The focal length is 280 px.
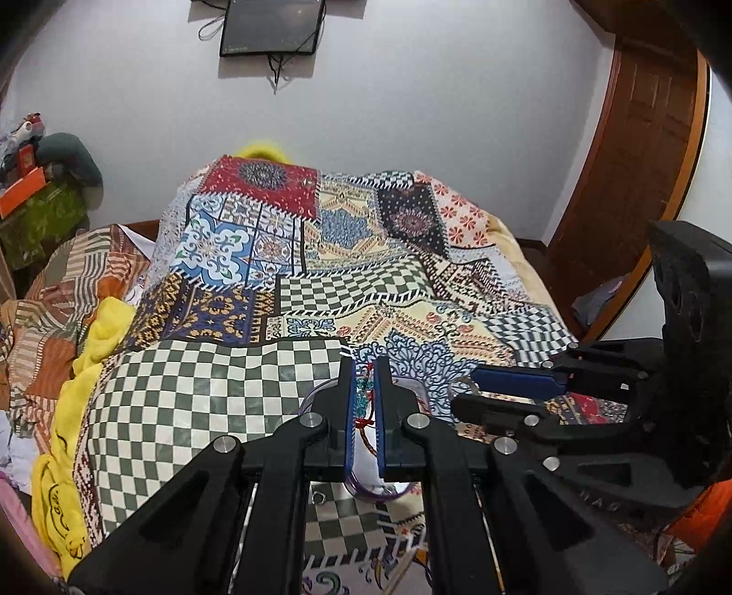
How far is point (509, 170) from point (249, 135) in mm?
1499

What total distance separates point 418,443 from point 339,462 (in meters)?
0.023

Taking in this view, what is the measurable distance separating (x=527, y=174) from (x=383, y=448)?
78.34 inches

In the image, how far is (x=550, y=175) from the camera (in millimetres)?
1559

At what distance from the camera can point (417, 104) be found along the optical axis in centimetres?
111.8

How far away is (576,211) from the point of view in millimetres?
1559

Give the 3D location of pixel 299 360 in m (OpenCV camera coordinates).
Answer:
(-0.058, 0.057, 0.236)

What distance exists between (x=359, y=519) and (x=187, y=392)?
164 mm

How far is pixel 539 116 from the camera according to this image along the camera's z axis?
4.026ft

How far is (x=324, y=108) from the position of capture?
105.0 centimetres

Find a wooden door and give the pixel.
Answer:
(640, 183)

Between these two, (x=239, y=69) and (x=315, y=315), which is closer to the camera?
(x=315, y=315)

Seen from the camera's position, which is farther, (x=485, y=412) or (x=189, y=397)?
(x=189, y=397)

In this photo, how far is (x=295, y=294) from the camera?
0.355 metres

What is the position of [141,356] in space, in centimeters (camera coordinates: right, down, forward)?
(-20.5, 5.6, 19.1)

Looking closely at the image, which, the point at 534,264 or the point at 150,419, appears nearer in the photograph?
the point at 150,419

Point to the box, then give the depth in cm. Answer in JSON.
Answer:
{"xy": [370, 489], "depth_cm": 15.0}

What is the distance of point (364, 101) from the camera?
41.96 inches

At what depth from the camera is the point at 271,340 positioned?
0.831 feet
